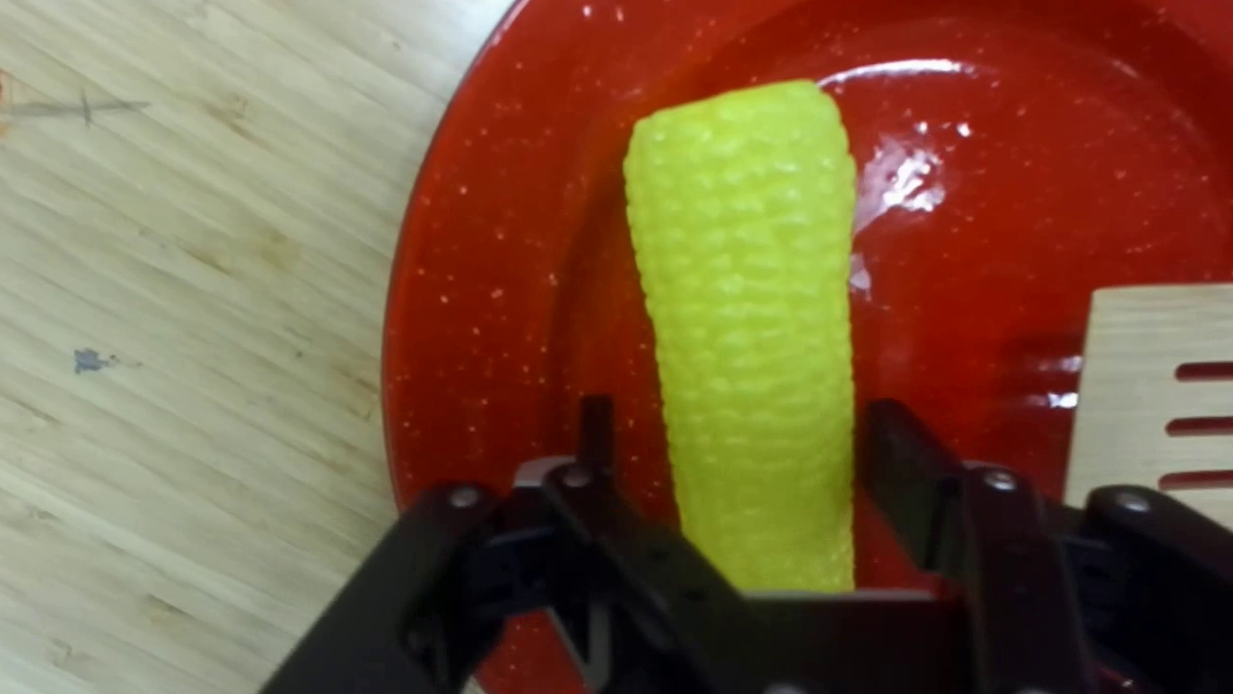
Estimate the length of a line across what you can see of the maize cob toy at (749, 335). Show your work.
Real size ~ 3.8 cm
Opposite edges: (656, 335), (849, 335)
Apparent size = 849 - 656 = 193 px
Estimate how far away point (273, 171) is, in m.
0.165
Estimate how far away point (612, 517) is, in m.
0.108
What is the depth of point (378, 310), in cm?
17.1
